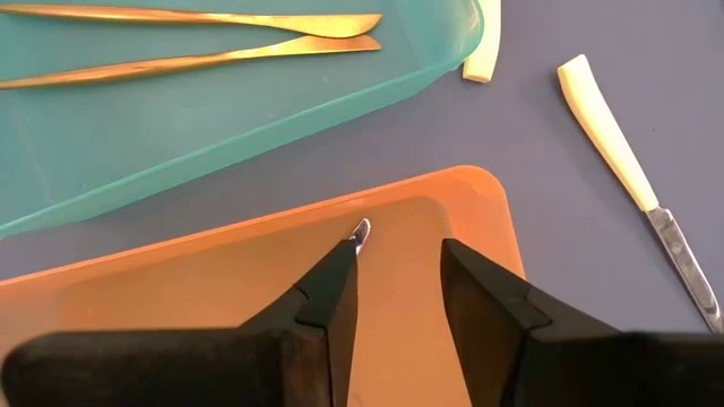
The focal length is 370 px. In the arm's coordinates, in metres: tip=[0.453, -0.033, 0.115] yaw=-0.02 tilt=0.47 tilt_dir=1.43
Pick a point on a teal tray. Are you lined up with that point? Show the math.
Teal tray: at (104, 143)
Spot straight below the gripper: (366, 253)
Gap right in the image ≈ -0.153 m
Gap up in the image ≈ 0.065 m
Image right, in the arm's axes = (cos(yaw), sin(yaw)) = (cos(-0.02), sin(-0.02)) = (1.000, -0.020)
Image up, in the arm's axes = (-sin(yaw), cos(yaw)) = (0.020, 1.000)
Move = gap right × image right + gap up × image up = -0.153 × (1.000, -0.020) + 0.065 × (0.020, 1.000) = (-0.152, 0.068) m
Target = tip + move = (0.453, -0.033) + (-0.152, 0.068) = (0.301, 0.035) m
Distance to move = √((-0.152)² + 0.068²) = 0.167 m
Lined up (within 0.02 m)? 0.167 ≥ 0.02, so no
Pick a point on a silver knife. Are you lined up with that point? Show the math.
Silver knife: at (582, 92)
Spot straight below the gripper: (366, 253)
Gap right in the image ≈ 0.135 m
Gap up in the image ≈ 0.101 m
Image right, in the arm's axes = (cos(yaw), sin(yaw)) = (cos(-0.02), sin(-0.02)) = (1.000, -0.020)
Image up, in the arm's axes = (-sin(yaw), cos(yaw)) = (0.020, 1.000)
Move = gap right × image right + gap up × image up = 0.135 × (1.000, -0.020) + 0.101 × (0.020, 1.000) = (0.137, 0.098) m
Target = tip + move = (0.453, -0.033) + (0.137, 0.098) = (0.590, 0.065) m
Distance to move = √(0.137² + 0.098²) = 0.168 m
Lined up (within 0.02 m)? 0.168 ≥ 0.02, so no
